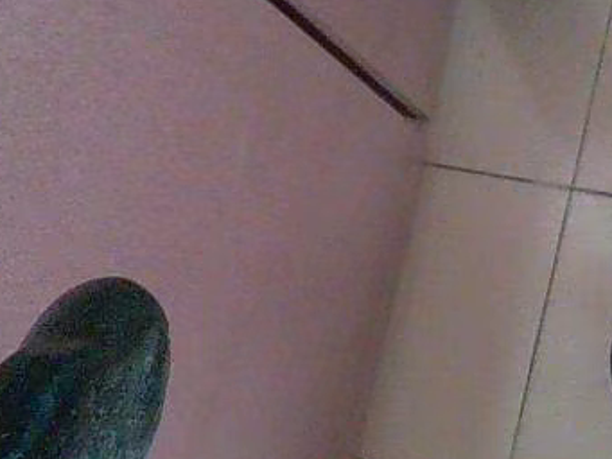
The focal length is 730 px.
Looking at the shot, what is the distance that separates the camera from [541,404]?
65.3cm

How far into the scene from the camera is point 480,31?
0.679 m

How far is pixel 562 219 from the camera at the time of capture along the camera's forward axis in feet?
2.136

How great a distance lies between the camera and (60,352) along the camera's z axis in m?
0.077

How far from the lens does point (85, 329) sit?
8.5cm

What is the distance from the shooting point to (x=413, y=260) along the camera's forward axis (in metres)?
0.705

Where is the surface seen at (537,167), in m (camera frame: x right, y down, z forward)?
(0.211, -0.056, 0.661)

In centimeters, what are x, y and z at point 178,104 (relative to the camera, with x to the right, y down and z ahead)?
(-5.3, -5.2, 31.4)

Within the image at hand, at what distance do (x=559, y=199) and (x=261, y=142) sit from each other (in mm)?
368

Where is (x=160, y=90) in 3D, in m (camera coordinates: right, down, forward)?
(-0.058, -0.055, 0.303)

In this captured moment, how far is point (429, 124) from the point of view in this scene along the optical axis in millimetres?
662

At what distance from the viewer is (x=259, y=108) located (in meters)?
0.375

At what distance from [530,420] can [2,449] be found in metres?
0.656

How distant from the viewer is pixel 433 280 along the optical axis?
698mm

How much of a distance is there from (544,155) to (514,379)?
0.208 metres

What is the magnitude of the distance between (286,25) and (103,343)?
32.1 cm

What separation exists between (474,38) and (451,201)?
0.498 feet
